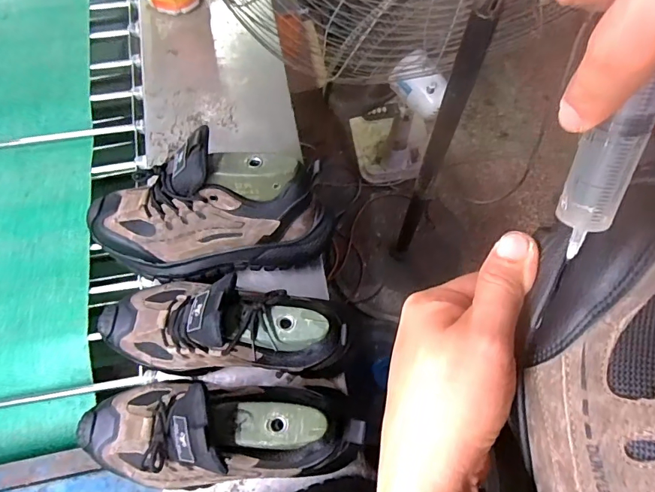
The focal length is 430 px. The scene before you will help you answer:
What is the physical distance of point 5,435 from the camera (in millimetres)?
597

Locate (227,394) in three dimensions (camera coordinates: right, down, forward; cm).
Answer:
(-10.2, 15.2, 44.0)

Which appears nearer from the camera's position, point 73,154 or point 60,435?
point 60,435

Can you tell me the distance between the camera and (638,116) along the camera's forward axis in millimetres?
148

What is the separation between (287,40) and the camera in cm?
102.5

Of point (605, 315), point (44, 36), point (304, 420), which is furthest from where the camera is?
point (44, 36)

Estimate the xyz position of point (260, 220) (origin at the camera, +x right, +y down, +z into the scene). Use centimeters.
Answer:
(-8.0, -3.1, 51.0)

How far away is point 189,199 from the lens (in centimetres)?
49.1

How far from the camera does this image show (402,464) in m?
0.182

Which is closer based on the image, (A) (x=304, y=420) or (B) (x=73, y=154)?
(A) (x=304, y=420)

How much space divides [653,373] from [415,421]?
0.099 metres

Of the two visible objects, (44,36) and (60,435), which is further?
(44,36)

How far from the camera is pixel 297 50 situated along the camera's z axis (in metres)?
1.043

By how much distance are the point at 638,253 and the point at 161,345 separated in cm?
45.8

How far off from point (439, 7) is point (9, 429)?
1.131 metres

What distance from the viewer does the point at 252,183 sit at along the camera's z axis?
0.488 metres

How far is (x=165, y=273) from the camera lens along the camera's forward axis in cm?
55.2

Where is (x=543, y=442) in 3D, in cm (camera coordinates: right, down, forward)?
(10.0, 9.1, 19.8)

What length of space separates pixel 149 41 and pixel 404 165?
0.893 meters

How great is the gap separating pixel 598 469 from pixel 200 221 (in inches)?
17.57

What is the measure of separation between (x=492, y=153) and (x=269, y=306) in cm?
130.3

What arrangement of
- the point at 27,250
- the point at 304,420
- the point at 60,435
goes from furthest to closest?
the point at 27,250 > the point at 60,435 > the point at 304,420

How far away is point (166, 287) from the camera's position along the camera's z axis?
0.531m
